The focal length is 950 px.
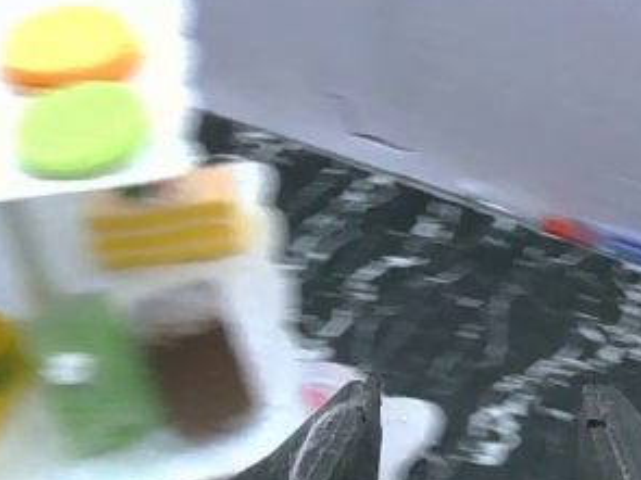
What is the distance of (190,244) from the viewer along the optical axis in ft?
1.484

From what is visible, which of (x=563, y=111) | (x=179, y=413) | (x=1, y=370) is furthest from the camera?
(x=563, y=111)

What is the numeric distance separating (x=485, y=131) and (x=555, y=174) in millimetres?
61

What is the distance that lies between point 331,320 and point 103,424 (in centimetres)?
25.9

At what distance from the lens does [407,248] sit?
2.177 ft

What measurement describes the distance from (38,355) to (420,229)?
0.360m

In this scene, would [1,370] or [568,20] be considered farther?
[568,20]

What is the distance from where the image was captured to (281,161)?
2.473 feet

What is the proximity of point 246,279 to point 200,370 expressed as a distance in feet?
0.289

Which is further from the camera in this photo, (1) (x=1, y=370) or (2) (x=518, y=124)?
(2) (x=518, y=124)

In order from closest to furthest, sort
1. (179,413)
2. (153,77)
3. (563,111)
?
(153,77)
(179,413)
(563,111)

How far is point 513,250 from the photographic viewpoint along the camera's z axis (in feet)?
2.136

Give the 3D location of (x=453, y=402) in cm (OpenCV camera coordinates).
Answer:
(7.9, 9.7, 55.3)

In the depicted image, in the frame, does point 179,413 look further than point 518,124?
No

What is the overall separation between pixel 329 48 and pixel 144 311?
42.2 centimetres

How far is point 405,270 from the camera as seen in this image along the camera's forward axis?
2.125ft

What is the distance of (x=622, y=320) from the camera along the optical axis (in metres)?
0.591

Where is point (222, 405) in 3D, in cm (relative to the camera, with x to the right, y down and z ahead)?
(-3.5, 6.3, 37.2)

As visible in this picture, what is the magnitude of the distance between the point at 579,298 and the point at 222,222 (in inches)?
10.55

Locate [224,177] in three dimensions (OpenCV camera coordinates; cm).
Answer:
(-4.2, -2.9, 46.3)

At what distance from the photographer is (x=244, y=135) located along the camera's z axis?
0.785 metres

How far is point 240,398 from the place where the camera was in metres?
0.372

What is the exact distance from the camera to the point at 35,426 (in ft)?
1.300
